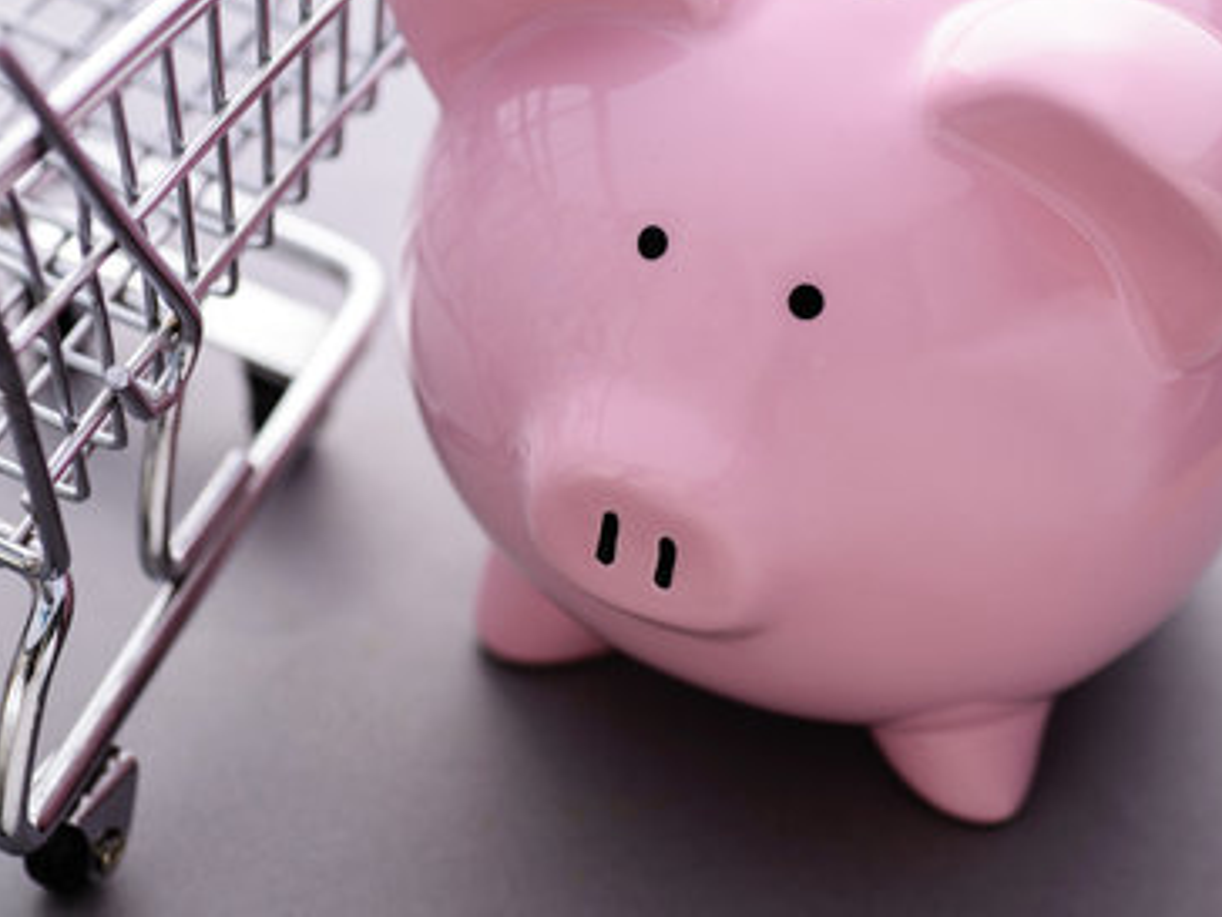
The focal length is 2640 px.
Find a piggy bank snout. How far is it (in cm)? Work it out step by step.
Pixel: (642, 545)
Edge pixels: (535, 488), (750, 606)
Span in pixels = sqrt((750 - 535)^2 + (606 - 488)^2) = 245 px
Real span ≈ 3.2 cm
Distance = focal length * real span / span in pixels = 2640 * 3.2 / 245 = 34.5 cm
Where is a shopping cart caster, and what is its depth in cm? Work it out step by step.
Pixel: (88, 831)
Edge pixels: (52, 891), (135, 760)
Span in pixels = sqrt((135 - 52)^2 + (891 - 760)^2) = 155 px
Real span ≈ 2.3 cm
Distance = focal length * real span / span in pixels = 2640 * 2.3 / 155 = 39.2 cm
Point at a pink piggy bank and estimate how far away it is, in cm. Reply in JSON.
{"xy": [851, 246], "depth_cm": 32.9}
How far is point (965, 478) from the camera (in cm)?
33.6
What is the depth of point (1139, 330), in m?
0.332
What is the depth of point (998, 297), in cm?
32.9
